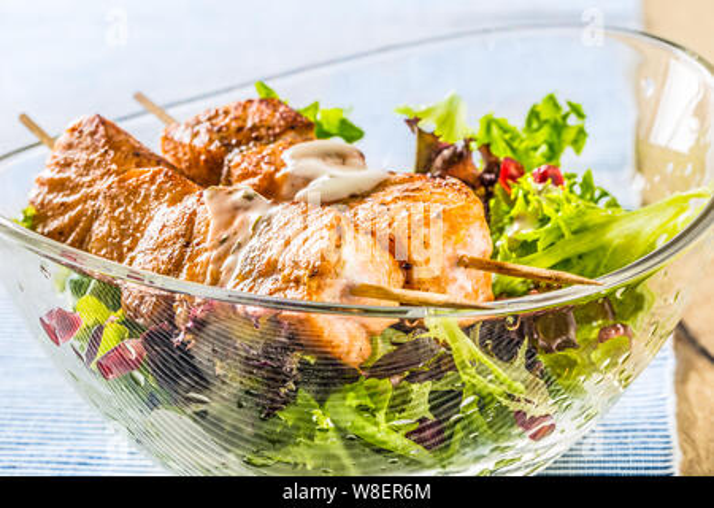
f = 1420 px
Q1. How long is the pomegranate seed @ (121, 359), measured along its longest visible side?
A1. 1.6 centimeters

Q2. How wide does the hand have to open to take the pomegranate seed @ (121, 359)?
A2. 0.9 centimeters

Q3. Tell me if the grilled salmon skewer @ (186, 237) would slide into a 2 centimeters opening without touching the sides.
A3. nope

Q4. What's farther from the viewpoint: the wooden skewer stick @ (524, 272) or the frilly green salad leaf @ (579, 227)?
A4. the frilly green salad leaf

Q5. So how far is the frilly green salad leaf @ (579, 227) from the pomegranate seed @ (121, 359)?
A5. 16.5 centimeters

